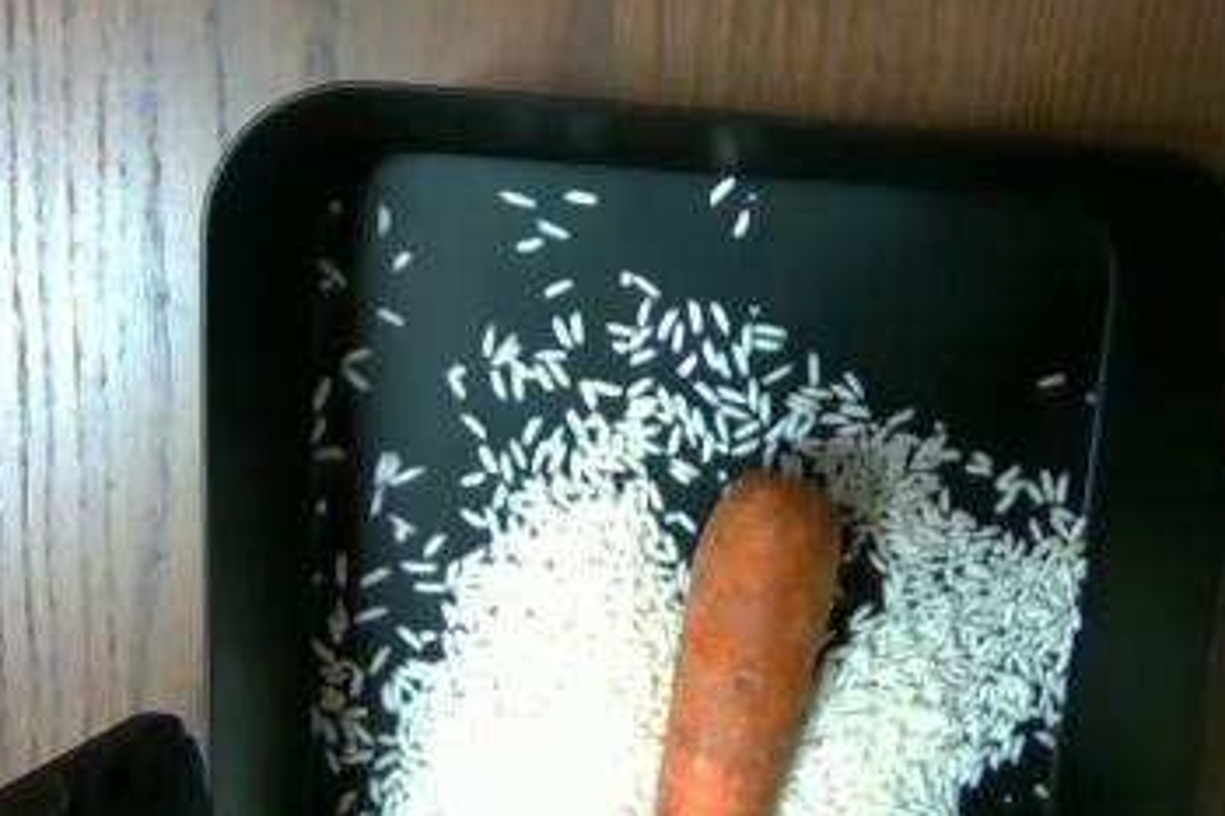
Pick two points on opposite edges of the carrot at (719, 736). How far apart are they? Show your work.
Actual span ≈ 2.7 cm
Opposite edges: (667, 728), (798, 749)
Apparent span = √((798 - 667)² + (749 - 728)²) = 133 px
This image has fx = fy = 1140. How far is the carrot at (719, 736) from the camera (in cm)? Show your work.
Depth = focal length × actual span / apparent span = 1140 × 2.7 / 133 = 23.1 cm
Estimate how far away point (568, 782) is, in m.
0.24
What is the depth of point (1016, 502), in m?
0.25
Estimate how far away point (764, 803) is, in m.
0.23
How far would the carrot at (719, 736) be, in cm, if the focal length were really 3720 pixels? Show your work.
Depth = focal length × actual span / apparent span = 3720 × 2.7 / 133 = 75.5 cm
